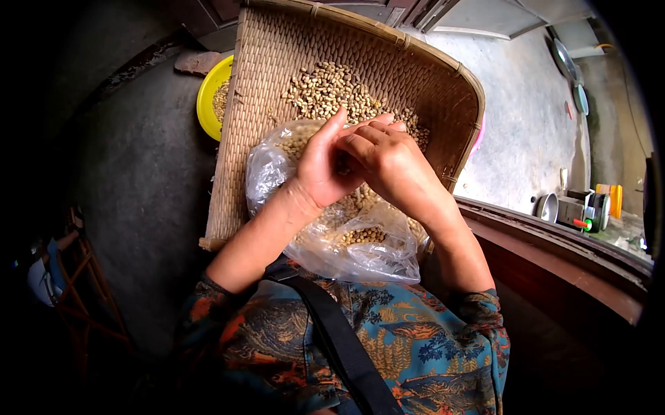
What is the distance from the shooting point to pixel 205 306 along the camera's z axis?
21.4 centimetres

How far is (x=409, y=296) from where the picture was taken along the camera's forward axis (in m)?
0.221

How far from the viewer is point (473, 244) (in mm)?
241

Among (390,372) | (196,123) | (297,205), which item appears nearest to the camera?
(390,372)

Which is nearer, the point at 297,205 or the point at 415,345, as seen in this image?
the point at 415,345

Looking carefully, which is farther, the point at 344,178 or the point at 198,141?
the point at 198,141

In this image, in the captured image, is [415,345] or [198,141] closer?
[415,345]

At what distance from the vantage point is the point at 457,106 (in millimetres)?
293

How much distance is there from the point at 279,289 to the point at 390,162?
17.4 centimetres

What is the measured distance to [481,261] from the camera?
0.814ft

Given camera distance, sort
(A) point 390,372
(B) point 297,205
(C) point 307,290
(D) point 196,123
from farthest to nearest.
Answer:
(D) point 196,123 > (B) point 297,205 > (C) point 307,290 > (A) point 390,372

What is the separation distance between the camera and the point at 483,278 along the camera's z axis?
24.5cm

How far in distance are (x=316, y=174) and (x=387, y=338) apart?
0.195 metres

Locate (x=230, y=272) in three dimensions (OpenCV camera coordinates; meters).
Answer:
(-0.139, 0.087, 0.252)

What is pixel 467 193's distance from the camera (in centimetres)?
98.6

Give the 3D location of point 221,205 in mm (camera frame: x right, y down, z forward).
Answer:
(-203, -2, 348)

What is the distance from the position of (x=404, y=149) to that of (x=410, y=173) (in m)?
0.024

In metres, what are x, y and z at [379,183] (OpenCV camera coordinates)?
(0.043, -0.023, 0.203)

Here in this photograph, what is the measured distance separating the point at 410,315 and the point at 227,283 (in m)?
0.233

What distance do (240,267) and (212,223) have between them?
138 millimetres

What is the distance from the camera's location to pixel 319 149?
0.238 m

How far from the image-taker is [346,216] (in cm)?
32.7

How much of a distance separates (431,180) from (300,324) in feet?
0.644
